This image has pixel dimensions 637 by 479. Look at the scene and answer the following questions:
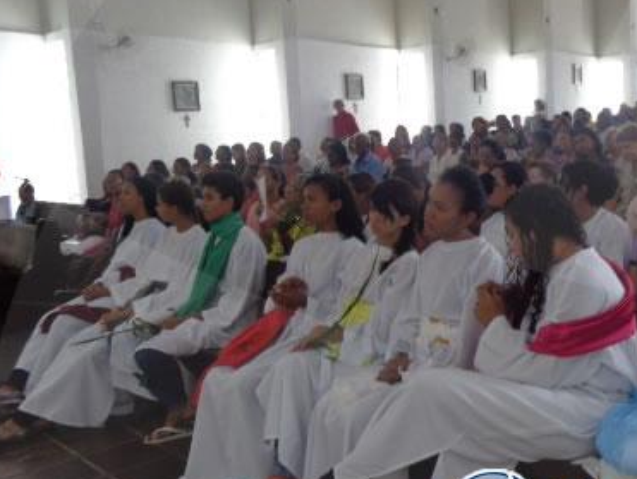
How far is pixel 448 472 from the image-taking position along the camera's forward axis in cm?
201

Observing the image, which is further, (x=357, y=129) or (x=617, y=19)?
(x=617, y=19)

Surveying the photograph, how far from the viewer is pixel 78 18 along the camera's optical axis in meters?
8.50

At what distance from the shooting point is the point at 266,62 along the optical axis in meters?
10.6

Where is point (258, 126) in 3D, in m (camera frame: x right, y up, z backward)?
(-0.80, 1.54, -10.60)

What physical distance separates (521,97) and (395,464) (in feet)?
41.5

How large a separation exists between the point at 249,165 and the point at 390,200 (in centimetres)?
426

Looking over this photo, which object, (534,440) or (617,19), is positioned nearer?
(534,440)

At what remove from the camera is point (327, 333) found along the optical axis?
283cm

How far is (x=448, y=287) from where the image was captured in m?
2.52

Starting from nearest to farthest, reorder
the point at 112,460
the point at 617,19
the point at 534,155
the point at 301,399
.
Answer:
the point at 301,399
the point at 112,460
the point at 534,155
the point at 617,19

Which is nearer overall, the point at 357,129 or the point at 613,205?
the point at 613,205

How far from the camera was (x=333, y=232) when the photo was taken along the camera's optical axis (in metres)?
3.04

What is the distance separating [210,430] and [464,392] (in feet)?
3.88

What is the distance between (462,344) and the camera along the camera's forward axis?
7.55 feet

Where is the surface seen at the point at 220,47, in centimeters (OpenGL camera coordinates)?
(-126, 249, -1012)

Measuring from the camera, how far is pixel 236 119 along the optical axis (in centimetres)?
1037

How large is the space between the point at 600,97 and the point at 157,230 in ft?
44.3

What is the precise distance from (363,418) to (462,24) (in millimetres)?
11051

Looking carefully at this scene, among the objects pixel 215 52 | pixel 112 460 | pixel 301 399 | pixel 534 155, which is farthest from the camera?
pixel 215 52

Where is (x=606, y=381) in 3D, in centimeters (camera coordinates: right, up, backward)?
(77, -38, -203)

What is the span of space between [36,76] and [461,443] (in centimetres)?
816

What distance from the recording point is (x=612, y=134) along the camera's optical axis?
5511 millimetres
